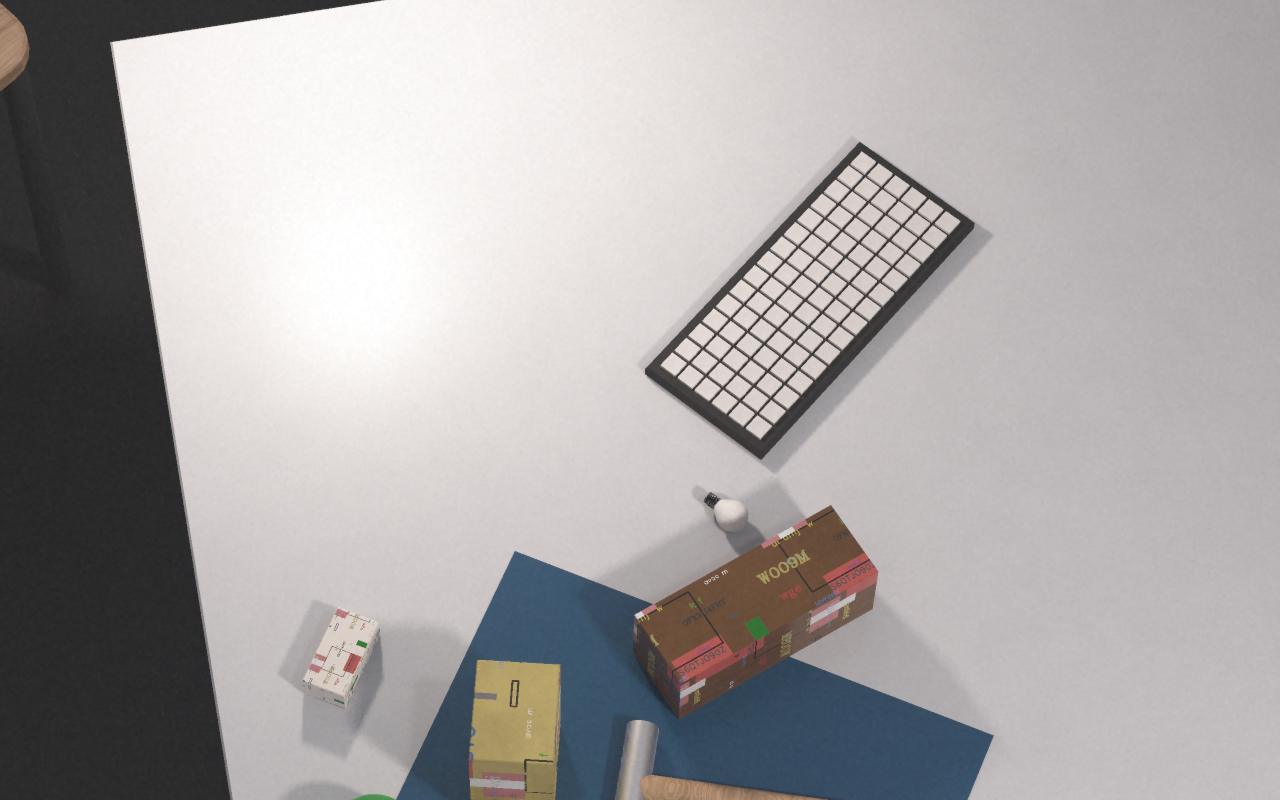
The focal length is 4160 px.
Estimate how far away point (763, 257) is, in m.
3.662
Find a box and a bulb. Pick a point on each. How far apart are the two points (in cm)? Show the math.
Box: at (515, 731), depth ~ 333.2 cm
Bulb: at (728, 512), depth ~ 353.5 cm
Gap across the image ~ 24.4 cm
Depth gap = 353.5 - 333.2 = 20.3 cm
Total distance = sqrt(gap across the image**2 + depth gap**2) = sqrt(24.4**2 + 20.3**2) = 31.7 cm
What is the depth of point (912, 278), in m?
3.658
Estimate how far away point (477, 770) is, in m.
3.340
